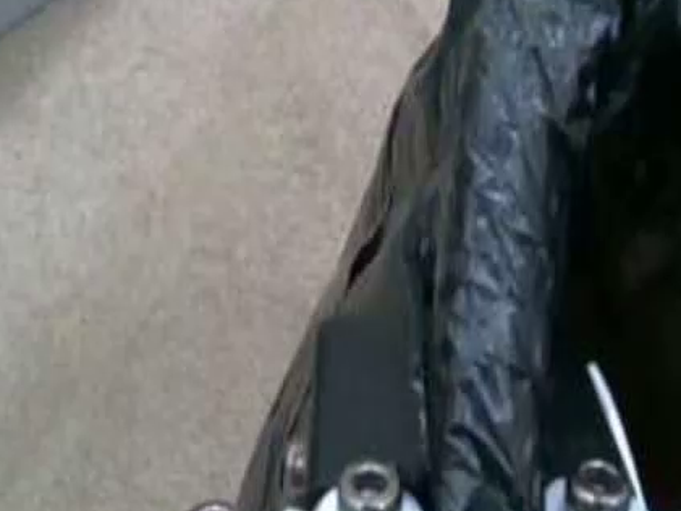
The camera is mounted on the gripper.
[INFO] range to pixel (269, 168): 55.6 centimetres
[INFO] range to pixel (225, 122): 57.0 centimetres
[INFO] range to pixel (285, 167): 55.9 centimetres
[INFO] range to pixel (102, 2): 60.4 centimetres
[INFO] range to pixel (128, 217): 52.5 centimetres
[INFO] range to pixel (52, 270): 50.1 centimetres
